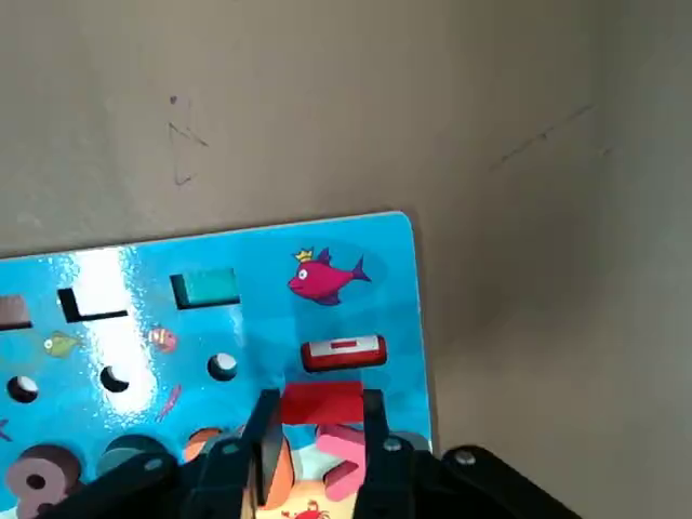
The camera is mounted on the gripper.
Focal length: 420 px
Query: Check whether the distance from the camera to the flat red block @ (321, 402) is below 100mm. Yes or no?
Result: No
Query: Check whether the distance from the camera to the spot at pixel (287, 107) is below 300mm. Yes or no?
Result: Yes
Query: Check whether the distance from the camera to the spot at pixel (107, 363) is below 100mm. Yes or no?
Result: No
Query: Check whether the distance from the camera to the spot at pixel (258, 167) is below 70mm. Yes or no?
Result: No
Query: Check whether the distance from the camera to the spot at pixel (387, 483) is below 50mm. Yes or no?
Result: No
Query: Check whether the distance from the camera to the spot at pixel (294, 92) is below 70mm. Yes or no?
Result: No
